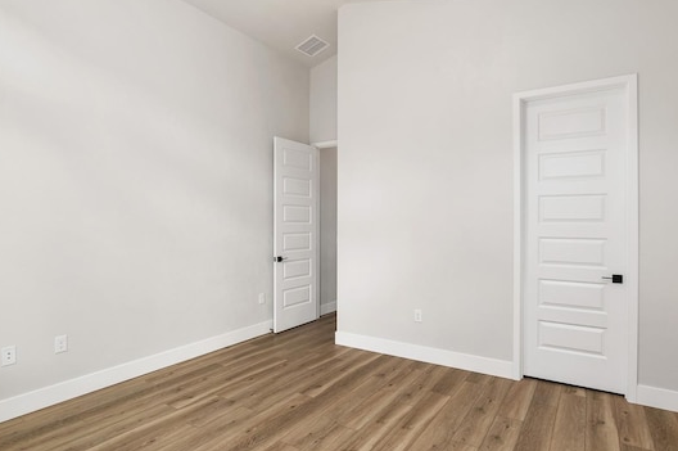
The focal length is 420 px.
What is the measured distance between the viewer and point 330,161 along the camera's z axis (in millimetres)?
6062

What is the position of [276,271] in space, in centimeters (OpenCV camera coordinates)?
(-71, 53, 483)

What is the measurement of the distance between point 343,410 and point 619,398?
2.03 meters

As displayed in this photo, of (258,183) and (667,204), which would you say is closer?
(667,204)

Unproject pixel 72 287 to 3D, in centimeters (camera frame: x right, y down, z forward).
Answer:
(-196, 45, 314)

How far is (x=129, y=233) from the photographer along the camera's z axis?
3519 mm

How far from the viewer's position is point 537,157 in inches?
134

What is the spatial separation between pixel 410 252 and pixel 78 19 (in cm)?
329

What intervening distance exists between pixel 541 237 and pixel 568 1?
6.09 feet

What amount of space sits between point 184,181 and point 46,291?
143 centimetres

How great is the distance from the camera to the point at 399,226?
4.02 meters

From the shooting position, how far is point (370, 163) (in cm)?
420

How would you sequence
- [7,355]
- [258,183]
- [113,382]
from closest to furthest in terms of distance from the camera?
[7,355] → [113,382] → [258,183]

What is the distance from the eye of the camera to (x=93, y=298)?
10.7 feet

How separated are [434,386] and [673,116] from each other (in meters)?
2.60

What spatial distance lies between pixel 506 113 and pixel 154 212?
10.3ft

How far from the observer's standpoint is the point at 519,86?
3379 mm

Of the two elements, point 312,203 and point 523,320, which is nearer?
point 523,320

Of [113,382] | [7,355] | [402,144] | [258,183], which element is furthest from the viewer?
[258,183]

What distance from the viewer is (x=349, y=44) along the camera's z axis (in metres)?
4.29

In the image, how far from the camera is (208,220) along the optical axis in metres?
4.20

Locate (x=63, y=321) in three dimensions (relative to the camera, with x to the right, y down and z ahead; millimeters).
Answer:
(-1996, 696, 3095)

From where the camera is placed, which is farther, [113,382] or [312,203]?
[312,203]
